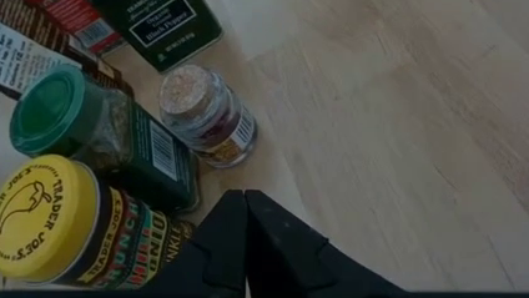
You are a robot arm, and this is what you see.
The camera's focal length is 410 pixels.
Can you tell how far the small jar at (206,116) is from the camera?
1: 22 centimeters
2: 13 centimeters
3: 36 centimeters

1

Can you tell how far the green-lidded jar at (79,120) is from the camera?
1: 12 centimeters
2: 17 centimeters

2

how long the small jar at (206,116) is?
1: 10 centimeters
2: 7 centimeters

2

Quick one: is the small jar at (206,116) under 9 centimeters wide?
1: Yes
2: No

1

